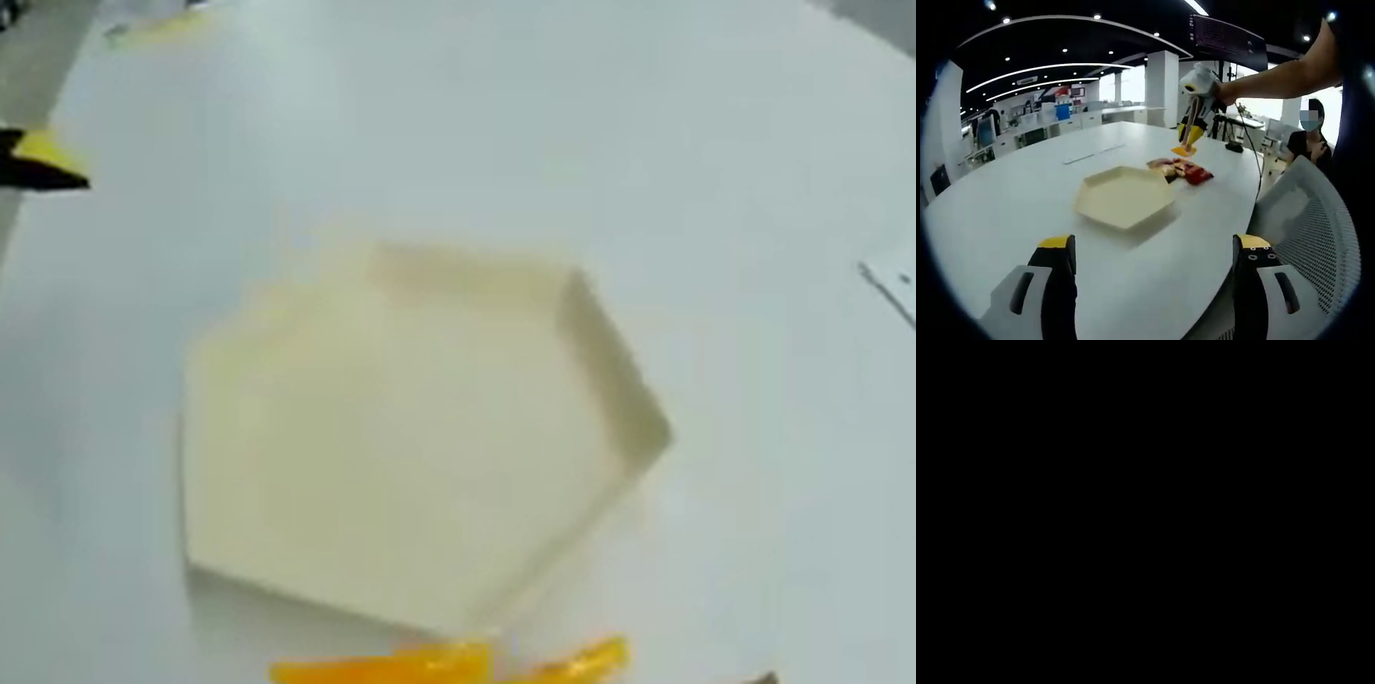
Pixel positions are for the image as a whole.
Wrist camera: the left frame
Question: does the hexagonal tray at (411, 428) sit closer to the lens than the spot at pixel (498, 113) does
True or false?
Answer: true

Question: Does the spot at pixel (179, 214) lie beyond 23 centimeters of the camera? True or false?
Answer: true

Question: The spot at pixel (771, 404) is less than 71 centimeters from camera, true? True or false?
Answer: true

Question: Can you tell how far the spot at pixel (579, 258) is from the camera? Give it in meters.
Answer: around 0.391 meters

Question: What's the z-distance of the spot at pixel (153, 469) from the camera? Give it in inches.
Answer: around 11.6 inches

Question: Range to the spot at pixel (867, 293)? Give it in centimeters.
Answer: around 37.5 centimeters

